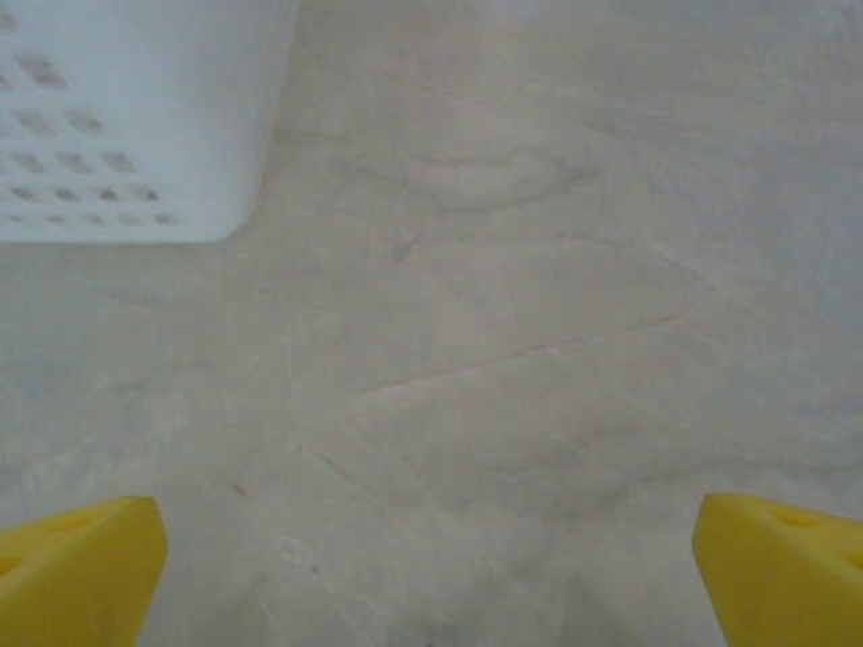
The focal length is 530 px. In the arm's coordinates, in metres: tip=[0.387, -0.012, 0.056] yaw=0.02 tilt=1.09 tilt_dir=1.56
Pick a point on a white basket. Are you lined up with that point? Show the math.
White basket: at (139, 101)
Where the gripper would land if lowered straight down: (420, 570)
Error right in the picture ≈ -0.062 m
Error up in the picture ≈ 0.080 m
Picture right, in the arm's axes = (cos(yaw), sin(yaw)) = (cos(0.02), sin(0.02)) = (1.000, 0.020)
Picture up, in the arm's axes = (-sin(yaw), cos(yaw)) = (-0.020, 1.000)
Move = error right · picture right + error up · picture up = -0.062 · (1.000, 0.020) + 0.080 · (-0.020, 1.000) = (-0.064, 0.079) m
Goal = tip + move = (0.387, -0.012) + (-0.064, 0.079) = (0.323, 0.067) m
Distance to move = √((-0.064)² + 0.079²) = 0.102 m
Lined up (within 0.02 m)? 0.102 ≥ 0.02, so no
